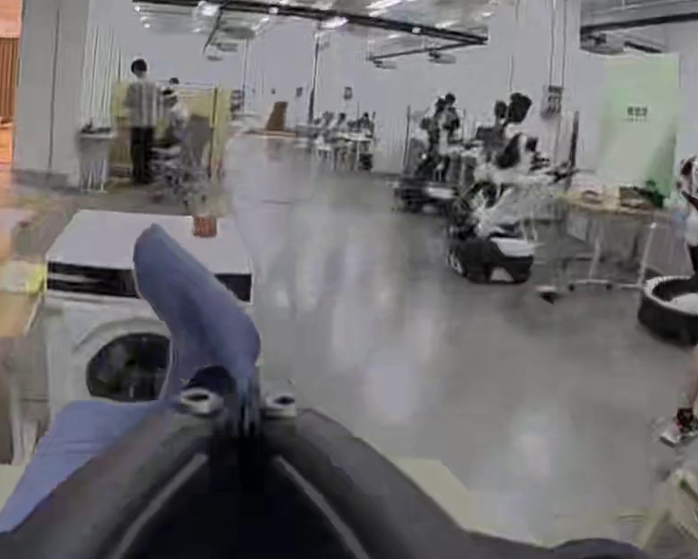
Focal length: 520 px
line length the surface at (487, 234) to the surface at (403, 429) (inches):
94.6
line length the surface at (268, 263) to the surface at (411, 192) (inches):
123.2
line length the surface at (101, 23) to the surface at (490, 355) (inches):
235.6
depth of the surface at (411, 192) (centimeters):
674.5
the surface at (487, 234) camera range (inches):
168.3
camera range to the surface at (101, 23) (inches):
216.8
